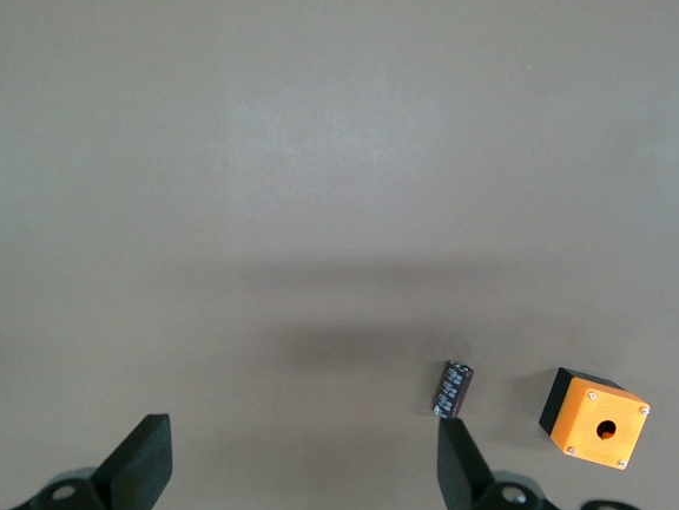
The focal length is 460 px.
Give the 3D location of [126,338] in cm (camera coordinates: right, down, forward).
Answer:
(-24.9, 9.7, 53.0)

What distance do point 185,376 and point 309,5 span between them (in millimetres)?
438

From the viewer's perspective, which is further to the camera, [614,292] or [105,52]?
[614,292]

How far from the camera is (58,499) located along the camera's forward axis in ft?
0.332

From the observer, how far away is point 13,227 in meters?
0.514

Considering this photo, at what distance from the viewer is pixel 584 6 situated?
1.601 feet

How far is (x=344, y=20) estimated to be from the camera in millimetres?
489

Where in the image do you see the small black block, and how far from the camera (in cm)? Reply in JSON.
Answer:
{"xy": [454, 388], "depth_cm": 51.3}

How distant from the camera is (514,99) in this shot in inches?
19.65

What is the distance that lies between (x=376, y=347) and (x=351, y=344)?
2.9cm

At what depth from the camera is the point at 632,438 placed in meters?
0.483

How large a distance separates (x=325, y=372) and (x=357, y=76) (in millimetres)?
336

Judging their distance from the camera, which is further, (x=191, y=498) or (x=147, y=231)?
(x=191, y=498)

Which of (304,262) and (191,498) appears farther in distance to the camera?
(191,498)

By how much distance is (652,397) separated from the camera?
542 millimetres

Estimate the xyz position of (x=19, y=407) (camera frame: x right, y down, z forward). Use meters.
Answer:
(-0.385, 0.184, 0.540)

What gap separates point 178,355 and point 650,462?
0.588m

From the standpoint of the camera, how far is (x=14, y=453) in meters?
0.547
